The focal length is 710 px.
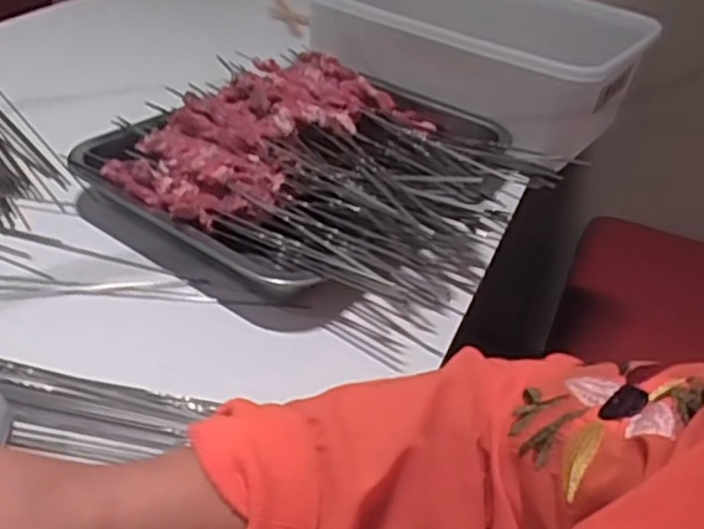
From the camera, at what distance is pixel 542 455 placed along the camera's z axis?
12.36 inches

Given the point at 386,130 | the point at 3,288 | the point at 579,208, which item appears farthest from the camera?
the point at 579,208

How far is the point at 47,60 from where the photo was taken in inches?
44.89

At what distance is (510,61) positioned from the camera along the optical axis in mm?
702

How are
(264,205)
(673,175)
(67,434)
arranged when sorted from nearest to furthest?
(67,434), (264,205), (673,175)

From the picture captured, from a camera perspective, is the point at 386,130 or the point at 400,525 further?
the point at 386,130

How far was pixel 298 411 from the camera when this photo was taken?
34.5cm

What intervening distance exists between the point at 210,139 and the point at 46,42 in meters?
0.694

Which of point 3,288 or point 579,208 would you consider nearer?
point 3,288

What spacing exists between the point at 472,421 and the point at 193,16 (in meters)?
0.965

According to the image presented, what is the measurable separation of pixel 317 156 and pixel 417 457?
0.317 meters

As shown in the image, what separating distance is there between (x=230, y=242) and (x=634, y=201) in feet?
3.304

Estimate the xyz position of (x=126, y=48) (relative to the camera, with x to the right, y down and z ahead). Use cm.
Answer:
(-36.6, -34.9, 113.9)

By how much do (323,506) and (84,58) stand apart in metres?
1.037

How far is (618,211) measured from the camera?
136.9cm

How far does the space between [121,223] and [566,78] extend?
0.434 meters

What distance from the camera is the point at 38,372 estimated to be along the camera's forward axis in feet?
1.397

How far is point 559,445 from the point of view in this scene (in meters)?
0.305

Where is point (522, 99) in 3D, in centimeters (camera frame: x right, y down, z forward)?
(18.0, -17.4, 75.9)

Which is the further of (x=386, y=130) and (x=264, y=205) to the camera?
(x=386, y=130)

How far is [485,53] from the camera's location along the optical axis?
2.348ft

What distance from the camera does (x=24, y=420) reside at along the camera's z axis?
1.313 feet

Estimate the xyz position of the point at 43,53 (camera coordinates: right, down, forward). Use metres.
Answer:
(-0.501, -0.342, 1.135)
